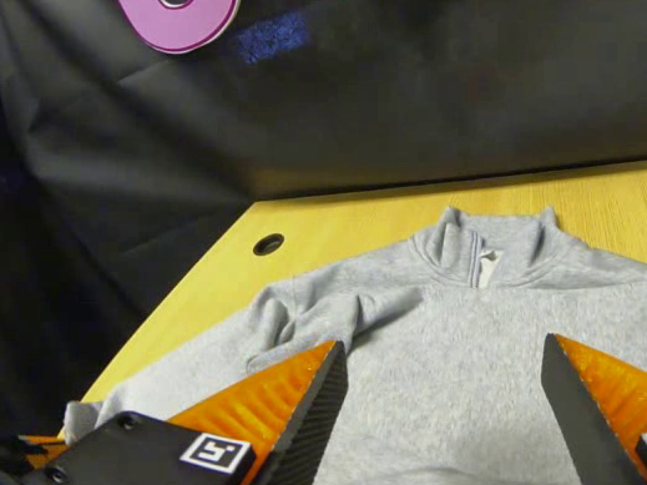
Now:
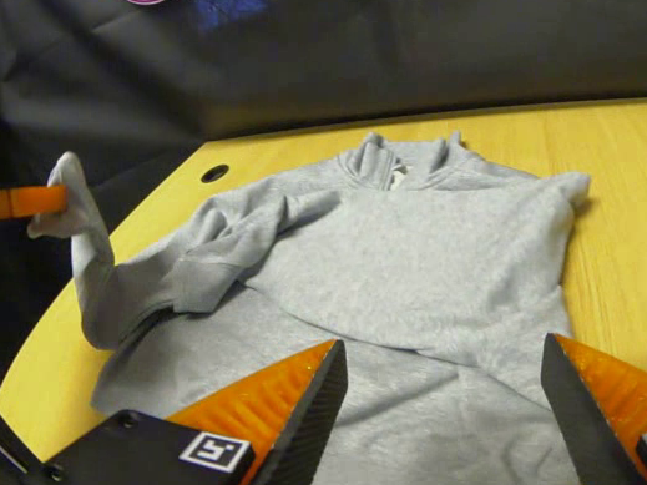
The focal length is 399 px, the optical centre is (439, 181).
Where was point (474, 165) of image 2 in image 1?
[579, 256]
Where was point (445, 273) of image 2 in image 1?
hidden
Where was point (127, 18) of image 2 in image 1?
[156, 68]
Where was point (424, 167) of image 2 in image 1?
[519, 258]
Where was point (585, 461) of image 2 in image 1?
on the gripper
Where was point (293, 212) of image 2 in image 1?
[369, 315]
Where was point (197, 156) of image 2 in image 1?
[247, 219]
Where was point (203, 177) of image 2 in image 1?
[256, 248]
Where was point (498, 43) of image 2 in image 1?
[589, 94]
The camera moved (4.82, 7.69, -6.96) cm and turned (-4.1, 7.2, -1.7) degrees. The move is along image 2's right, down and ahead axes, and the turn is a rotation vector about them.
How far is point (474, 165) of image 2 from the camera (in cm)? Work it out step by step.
In image 1: (579, 256)
Lens distortion: too large to triangulate
Estimated depth ≈ 45.2 cm
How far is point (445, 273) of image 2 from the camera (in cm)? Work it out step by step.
In image 1: hidden, so can't triangulate
Estimated depth ≈ 32.6 cm
